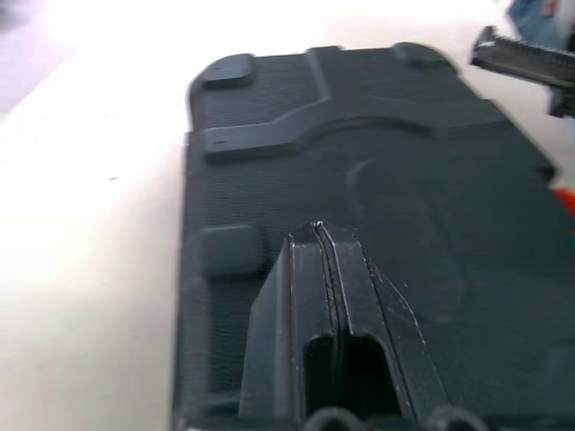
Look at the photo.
Q1. At what distance from the camera does the point at (400, 77) appear (centimeters)?
A1. roughly 14.0 centimeters

Q2. Quick one: depth of the point at (430, 145) (centimeters)?
A2. roughly 12.2 centimeters

Q3. I wonder if the point at (500, 376) is further away from the camera than the point at (488, 58).
A3. no

